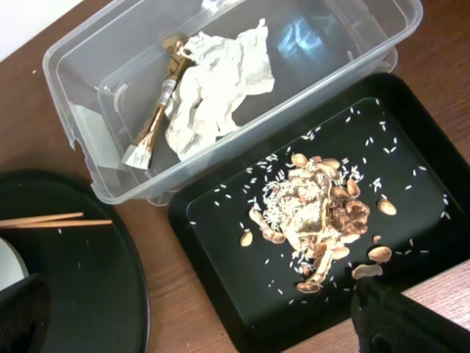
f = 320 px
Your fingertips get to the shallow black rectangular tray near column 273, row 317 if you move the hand 0.08 m right, 0.21 m down and 0.18 m forward.
